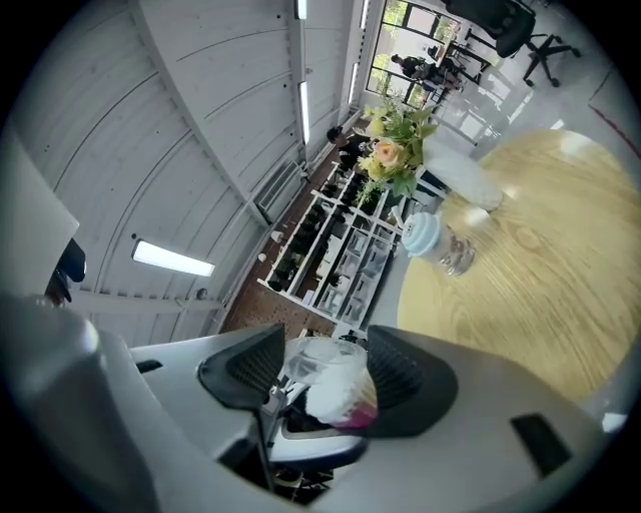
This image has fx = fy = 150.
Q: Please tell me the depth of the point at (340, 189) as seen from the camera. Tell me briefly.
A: Roughly 299 centimeters from the viewpoint.
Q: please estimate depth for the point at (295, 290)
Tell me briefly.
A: It's roughly 268 centimeters from the lens.
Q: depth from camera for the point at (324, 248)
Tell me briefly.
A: Close to 281 centimeters.
